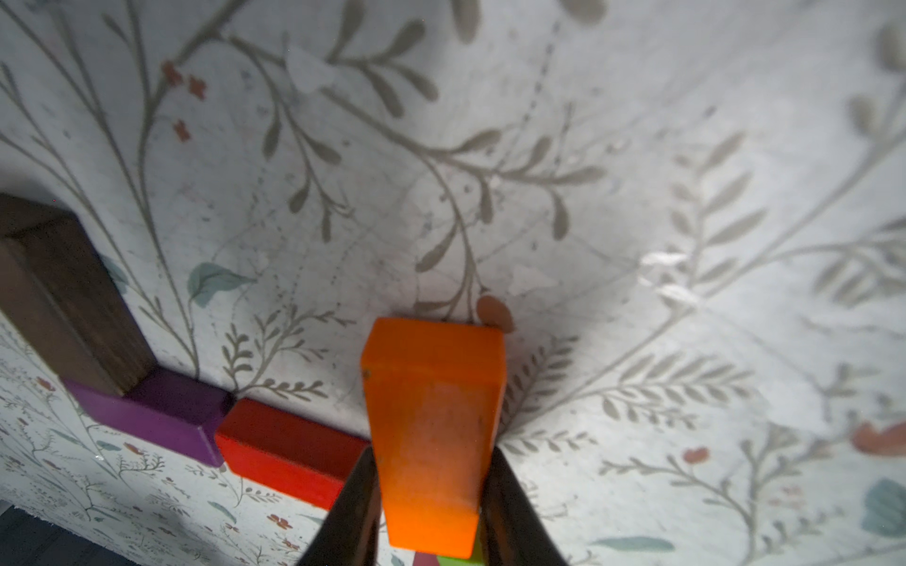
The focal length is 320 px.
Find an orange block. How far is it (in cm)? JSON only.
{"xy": [432, 366], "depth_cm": 6.5}
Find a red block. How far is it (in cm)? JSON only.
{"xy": [278, 449], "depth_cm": 10.7}
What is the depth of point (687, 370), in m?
0.07
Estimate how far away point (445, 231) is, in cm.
6.3
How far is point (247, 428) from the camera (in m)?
0.11
